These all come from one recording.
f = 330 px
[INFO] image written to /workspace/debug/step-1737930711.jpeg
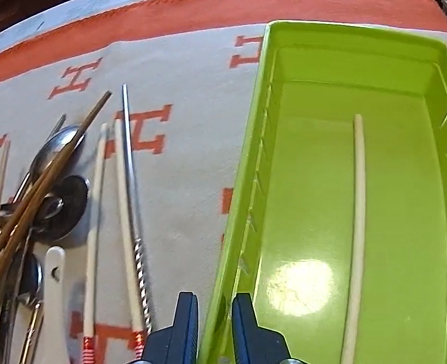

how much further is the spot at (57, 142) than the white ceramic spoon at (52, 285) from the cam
0.085 m.

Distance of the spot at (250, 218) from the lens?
0.148 m.

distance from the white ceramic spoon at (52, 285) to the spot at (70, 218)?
0.046 m.

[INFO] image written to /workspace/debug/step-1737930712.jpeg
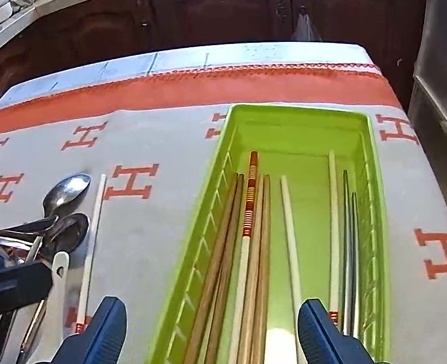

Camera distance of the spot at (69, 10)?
0.810 m.

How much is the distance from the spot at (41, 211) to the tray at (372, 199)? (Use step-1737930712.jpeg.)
0.294 m.

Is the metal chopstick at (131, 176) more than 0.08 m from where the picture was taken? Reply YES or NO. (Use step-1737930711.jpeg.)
YES.

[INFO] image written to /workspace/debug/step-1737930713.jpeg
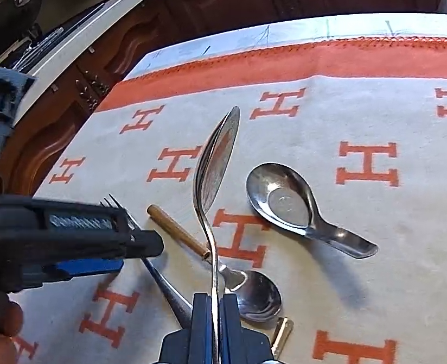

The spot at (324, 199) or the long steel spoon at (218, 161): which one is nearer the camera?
The long steel spoon at (218, 161).

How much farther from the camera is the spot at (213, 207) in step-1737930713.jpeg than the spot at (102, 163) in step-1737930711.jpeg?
0.039 m.

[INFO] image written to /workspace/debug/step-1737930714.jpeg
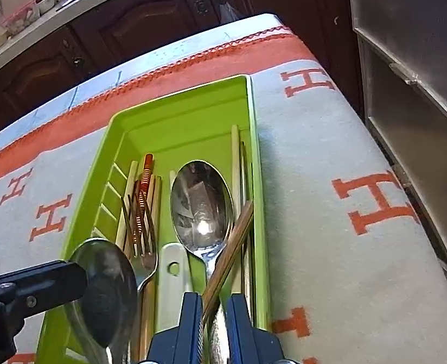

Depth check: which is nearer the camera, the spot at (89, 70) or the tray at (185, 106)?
The tray at (185, 106).

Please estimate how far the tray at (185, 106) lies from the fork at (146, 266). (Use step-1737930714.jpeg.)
0.133 m.

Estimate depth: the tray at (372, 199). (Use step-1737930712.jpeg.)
0.214 m.

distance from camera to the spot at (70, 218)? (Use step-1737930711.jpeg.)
0.182 m.

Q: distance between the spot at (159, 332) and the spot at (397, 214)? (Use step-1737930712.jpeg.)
0.200 m.

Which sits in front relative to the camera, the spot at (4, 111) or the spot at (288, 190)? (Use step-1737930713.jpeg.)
The spot at (4, 111).

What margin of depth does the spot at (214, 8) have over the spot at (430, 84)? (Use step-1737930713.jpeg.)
0.588 m.

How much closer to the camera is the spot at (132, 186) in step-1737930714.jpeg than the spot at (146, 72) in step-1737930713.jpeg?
0.272 m.

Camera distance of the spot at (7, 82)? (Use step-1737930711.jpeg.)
0.334 m.

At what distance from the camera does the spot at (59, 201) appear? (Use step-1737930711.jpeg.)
0.192 m.

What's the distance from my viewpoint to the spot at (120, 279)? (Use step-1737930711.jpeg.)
0.175 m.

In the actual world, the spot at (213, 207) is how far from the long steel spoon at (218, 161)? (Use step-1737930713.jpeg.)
0.101 m.

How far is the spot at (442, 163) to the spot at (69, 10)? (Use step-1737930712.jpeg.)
1.106 m.

